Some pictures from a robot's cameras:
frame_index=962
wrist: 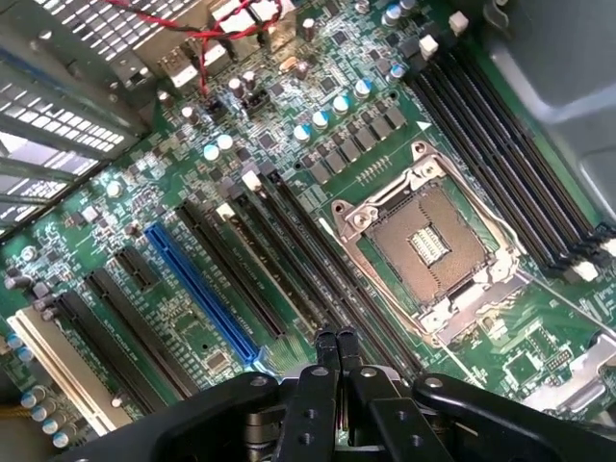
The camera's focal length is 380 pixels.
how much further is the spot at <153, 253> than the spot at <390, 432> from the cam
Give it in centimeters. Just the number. 13.1
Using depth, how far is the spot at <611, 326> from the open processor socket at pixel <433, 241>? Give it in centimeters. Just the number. 11.7
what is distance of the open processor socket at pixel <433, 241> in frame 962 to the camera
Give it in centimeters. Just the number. 21.3
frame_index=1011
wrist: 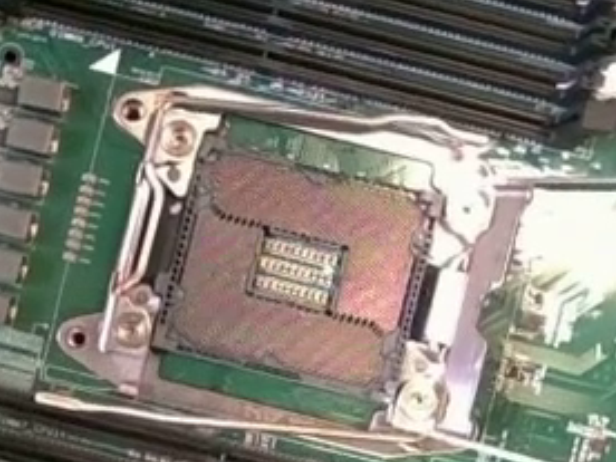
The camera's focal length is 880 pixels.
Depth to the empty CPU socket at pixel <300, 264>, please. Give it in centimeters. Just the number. 21.4
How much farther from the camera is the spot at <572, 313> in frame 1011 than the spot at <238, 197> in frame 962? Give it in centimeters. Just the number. 3.1
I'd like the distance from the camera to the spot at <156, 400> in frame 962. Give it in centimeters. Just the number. 20.7
